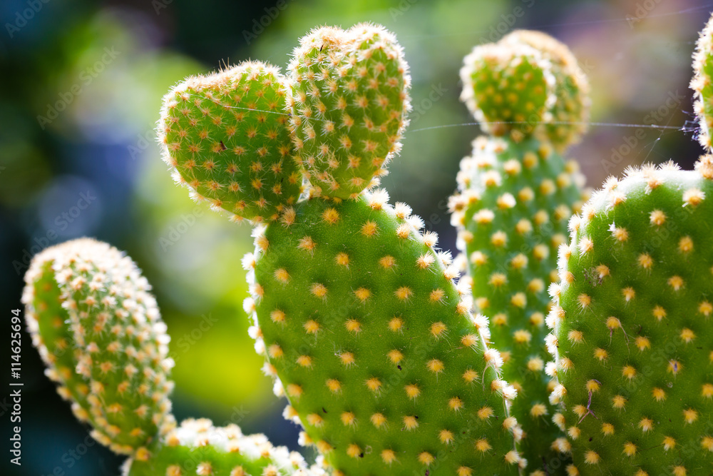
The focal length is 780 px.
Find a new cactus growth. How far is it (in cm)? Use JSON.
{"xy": [348, 106], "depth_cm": 13.6}
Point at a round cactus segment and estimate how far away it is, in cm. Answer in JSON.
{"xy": [102, 341], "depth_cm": 16.1}
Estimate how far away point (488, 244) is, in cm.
17.9
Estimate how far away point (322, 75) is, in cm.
13.7
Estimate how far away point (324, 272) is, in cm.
14.4
